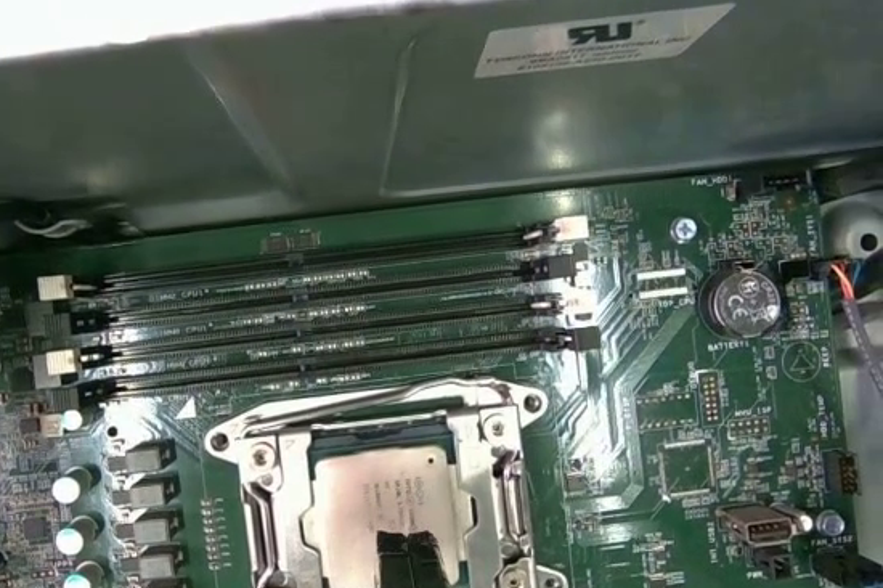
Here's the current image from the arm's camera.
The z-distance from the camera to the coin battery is 187mm.
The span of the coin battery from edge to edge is 24mm.
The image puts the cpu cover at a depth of 183mm.
